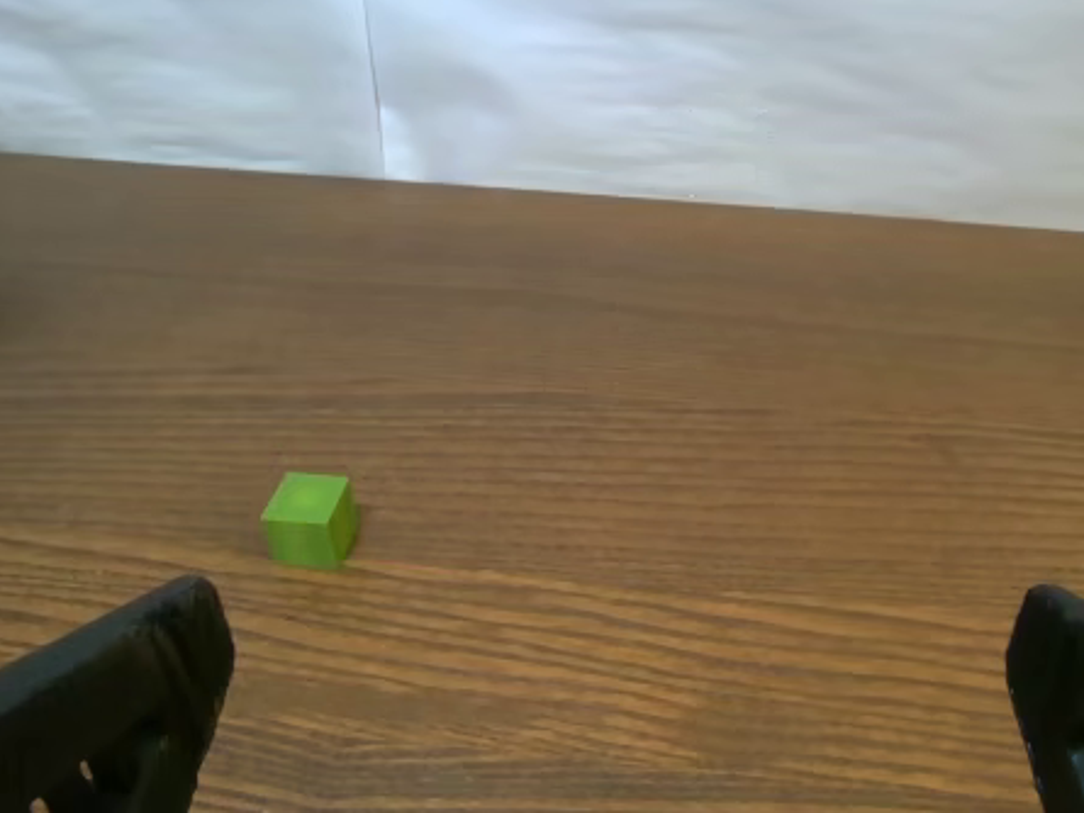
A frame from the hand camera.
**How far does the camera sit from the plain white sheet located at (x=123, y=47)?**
60.6 centimetres.

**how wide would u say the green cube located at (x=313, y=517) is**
3.5 centimetres.

